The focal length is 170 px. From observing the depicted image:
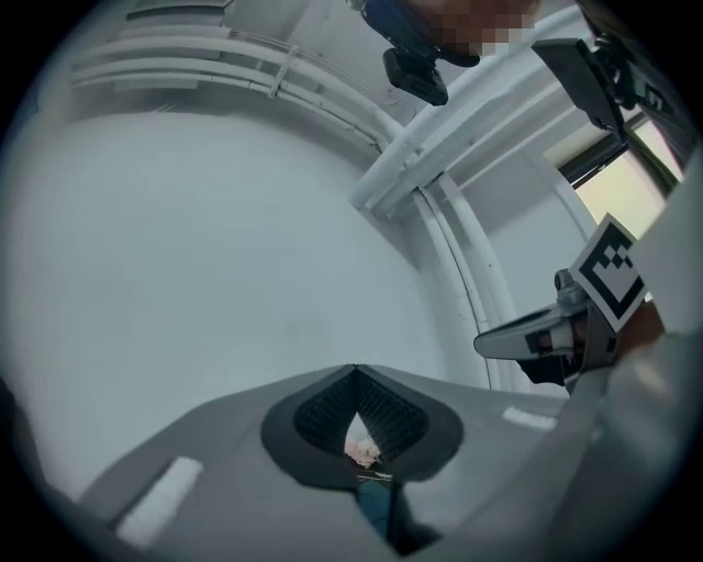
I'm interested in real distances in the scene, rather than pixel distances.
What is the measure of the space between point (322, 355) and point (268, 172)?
920mm

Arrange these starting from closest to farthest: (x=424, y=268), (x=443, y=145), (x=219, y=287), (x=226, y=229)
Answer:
(x=219, y=287)
(x=226, y=229)
(x=443, y=145)
(x=424, y=268)

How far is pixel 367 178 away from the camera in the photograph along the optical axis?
0.90m

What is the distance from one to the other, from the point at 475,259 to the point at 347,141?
172.5 centimetres

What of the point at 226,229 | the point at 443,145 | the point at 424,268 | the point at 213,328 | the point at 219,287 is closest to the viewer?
the point at 213,328

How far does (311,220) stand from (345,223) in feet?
0.71

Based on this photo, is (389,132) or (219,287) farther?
(389,132)

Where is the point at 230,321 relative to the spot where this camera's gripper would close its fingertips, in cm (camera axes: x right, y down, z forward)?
(-37.7, 6.7, 31.5)

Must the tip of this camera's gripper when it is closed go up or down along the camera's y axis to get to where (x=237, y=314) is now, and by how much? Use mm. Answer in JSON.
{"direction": "down", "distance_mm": 50}

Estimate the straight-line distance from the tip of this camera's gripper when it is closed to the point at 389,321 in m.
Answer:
0.74

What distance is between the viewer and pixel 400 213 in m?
1.24

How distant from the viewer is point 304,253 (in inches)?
26.83

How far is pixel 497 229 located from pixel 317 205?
1.04 meters

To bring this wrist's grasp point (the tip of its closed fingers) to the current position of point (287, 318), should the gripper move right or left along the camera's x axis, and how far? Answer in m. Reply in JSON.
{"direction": "left", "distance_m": 0.232}

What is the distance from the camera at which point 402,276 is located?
40.95 inches

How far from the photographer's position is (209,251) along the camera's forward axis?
45.0 cm

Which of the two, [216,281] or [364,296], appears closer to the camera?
[216,281]

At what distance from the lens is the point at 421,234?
1210 mm

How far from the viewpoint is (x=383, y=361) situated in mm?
695

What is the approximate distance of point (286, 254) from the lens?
0.63 m

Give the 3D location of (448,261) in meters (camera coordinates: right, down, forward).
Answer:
(0.500, -0.102, 0.795)

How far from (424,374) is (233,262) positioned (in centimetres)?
104.7

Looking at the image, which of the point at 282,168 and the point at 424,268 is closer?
the point at 282,168

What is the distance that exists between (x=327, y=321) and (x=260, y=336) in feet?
0.81

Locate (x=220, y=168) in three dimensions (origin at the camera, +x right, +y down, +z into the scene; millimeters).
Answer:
(-627, -534, 566)

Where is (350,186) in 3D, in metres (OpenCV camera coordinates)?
(-0.016, -0.711, 1.136)

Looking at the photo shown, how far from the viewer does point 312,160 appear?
99.8 centimetres
